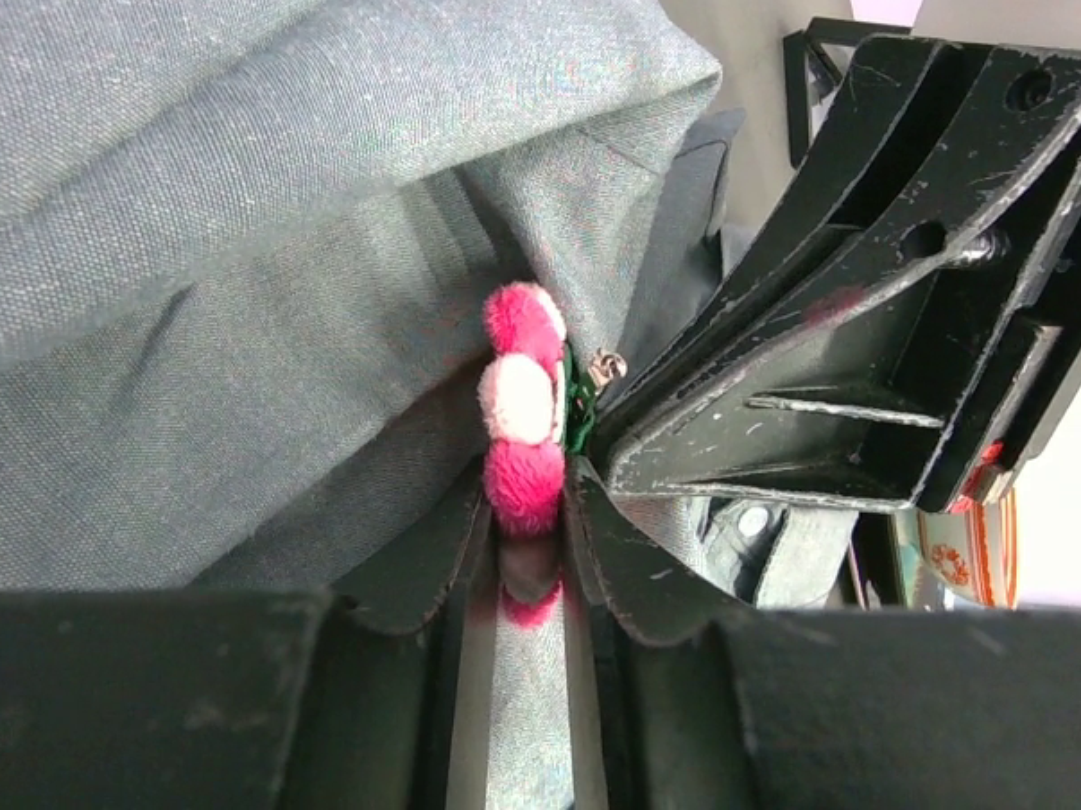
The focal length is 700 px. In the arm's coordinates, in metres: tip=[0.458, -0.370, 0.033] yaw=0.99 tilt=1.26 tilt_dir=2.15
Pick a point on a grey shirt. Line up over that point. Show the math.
Grey shirt: pixel (208, 217)
Going straight down, the gripper lands at: (528, 471)
Error right in the image ≈ -0.084 m
Error up in the image ≈ 0.022 m
Image right, in the arm's axes = (cos(yaw), sin(yaw)) = (cos(0.99), sin(0.99)) = (0.549, 0.836)
Image up, in the arm's axes = (-sin(yaw), cos(yaw)) = (-0.836, 0.549)
Move = error right × image right + error up × image up = -0.084 × (0.549, 0.836) + 0.022 × (-0.836, 0.549) = (-0.065, -0.058) m
Goal = tip + move = (0.458, -0.370) + (-0.065, -0.058) = (0.393, -0.428) m
Length of the move = √((-0.065)² + (-0.058)²) = 0.087 m
Lined up before the move (within 0.02 m)? 0.087 ≥ 0.02, so no
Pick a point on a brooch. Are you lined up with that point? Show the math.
Brooch: pixel (524, 396)
Going straight down, the gripper lands at: (528, 471)
Error right in the image ≈ -0.028 m
Error up in the image ≈ 0.009 m
Image right, in the arm's axes = (cos(yaw), sin(yaw)) = (cos(0.99), sin(0.99)) = (0.549, 0.836)
Image up, in the arm's axes = (-sin(yaw), cos(yaw)) = (-0.836, 0.549)
Move = error right × image right + error up × image up = -0.028 × (0.549, 0.836) + 0.009 × (-0.836, 0.549) = (-0.023, -0.018) m
Goal = tip + move = (0.458, -0.370) + (-0.023, -0.018) = (0.435, -0.388) m
Length of the move = √((-0.023)² + (-0.018)²) = 0.029 m
Lined up (within 0.02 m)? 0.029 ≥ 0.02, so no
